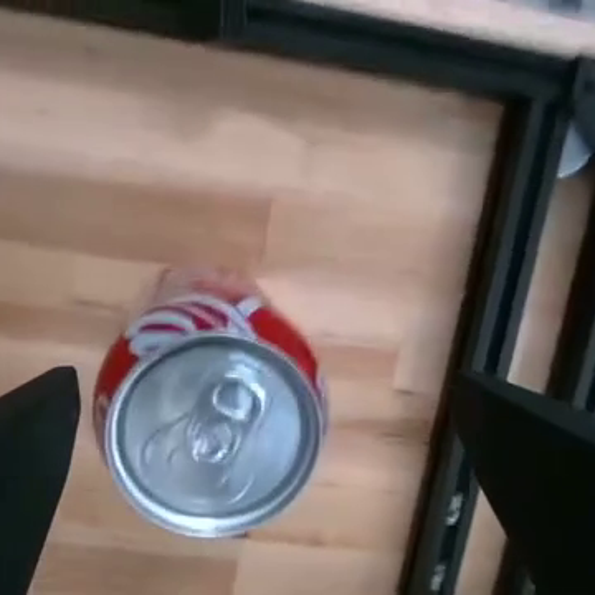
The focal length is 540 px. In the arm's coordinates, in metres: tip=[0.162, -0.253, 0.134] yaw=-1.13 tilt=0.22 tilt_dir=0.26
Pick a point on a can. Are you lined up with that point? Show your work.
Can: pixel (209, 397)
Where the gripper would land: (261, 347)
Gap right in the picture ≈ -0.014 m
Gap up in the picture ≈ -0.013 m
Picture right, in the arm's axes = (cos(yaw), sin(yaw)) = (cos(-1.13), sin(-1.13)) = (0.427, -0.904)
Picture up, in the arm's axes = (-sin(yaw), cos(yaw)) = (0.904, 0.427)
Move = gap right * picture right + gap up * picture up = -0.014 * (0.427, -0.904) + (-0.013) * (0.904, 0.427) = (-0.018, 0.007) m
Target = tip + move = (0.162, -0.253) + (-0.018, 0.007) = (0.144, -0.246) m
Length of the move = sqrt((-0.018)^2 + 0.007^2) = 0.019 m
Lined up (within 0.02 m)? 0.019 < 0.02, so yes
